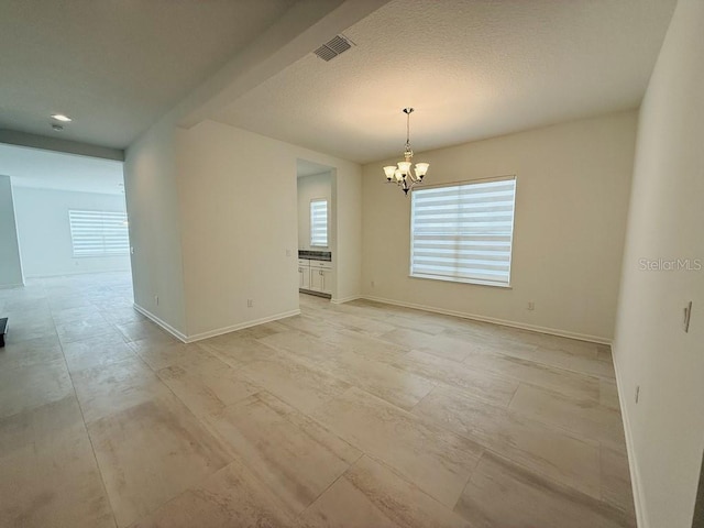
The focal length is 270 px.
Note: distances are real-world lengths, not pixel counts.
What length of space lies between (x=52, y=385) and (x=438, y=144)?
553cm

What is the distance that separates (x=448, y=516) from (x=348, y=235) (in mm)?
4733

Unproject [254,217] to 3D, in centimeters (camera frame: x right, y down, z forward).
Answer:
(-146, -70, 413)

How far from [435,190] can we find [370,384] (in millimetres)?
3588

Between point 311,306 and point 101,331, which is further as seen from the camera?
point 311,306

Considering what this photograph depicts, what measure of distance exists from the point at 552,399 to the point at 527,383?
0.26 m

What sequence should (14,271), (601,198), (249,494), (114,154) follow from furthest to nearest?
1. (14,271)
2. (114,154)
3. (601,198)
4. (249,494)

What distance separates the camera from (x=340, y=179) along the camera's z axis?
541 centimetres

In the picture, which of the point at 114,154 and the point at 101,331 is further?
the point at 114,154

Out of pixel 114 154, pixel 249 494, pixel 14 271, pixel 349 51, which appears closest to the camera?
pixel 249 494

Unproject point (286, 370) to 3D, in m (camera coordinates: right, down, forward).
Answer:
(-0.67, 1.09, 2.83)

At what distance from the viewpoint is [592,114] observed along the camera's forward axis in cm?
330

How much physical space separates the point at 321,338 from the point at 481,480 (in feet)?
8.01

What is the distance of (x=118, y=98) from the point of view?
2959 mm

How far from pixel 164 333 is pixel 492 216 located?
510 centimetres

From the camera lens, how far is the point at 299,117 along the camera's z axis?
3.43 meters

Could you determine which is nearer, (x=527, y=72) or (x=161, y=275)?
(x=527, y=72)

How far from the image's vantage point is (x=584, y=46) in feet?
6.88

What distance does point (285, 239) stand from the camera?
4.57 meters

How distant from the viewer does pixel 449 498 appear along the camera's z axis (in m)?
1.45

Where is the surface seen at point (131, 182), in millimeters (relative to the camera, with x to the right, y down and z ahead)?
(-3723, -1383, 4641)

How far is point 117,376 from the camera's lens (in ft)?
8.79

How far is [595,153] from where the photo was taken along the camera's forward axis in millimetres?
3365
